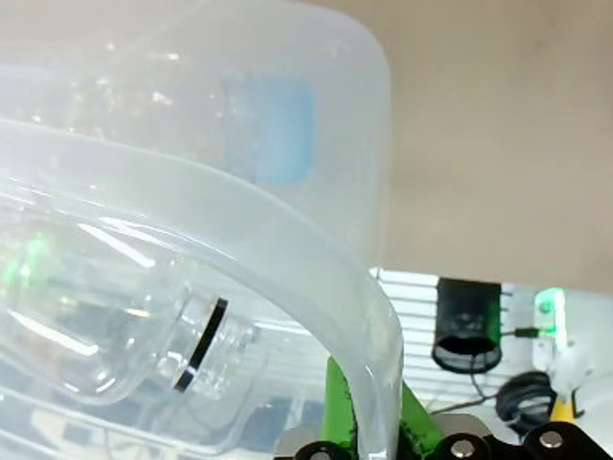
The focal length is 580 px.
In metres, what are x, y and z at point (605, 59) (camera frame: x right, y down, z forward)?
(0.180, -0.107, 0.311)

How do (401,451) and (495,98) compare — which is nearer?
(401,451)

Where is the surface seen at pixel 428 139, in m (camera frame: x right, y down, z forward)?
(0.082, -0.062, 0.383)

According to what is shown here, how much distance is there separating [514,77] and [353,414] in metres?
0.28

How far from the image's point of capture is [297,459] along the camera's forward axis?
0.11 m

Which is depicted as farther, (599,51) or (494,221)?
(494,221)

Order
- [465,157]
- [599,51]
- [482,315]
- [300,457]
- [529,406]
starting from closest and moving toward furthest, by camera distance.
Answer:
[300,457]
[599,51]
[465,157]
[482,315]
[529,406]

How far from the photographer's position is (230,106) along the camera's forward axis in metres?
0.36

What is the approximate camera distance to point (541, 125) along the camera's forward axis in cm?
35.3

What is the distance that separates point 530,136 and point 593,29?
86 mm

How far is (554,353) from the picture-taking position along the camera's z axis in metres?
0.60

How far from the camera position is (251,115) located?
0.36 meters

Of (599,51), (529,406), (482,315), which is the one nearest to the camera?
(599,51)

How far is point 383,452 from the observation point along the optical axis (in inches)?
4.64

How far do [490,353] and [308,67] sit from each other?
0.42 m

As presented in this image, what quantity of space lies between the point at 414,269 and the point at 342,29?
0.691 ft

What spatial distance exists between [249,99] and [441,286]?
13.52 inches

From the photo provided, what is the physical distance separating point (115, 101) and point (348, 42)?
165 mm

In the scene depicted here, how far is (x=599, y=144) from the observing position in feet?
1.15

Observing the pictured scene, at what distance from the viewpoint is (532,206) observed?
0.40 m

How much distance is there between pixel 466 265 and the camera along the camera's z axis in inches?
17.74

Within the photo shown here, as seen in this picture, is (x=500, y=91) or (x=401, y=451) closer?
(x=401, y=451)

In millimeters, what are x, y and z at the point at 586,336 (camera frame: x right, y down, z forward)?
(291, 109, 547)
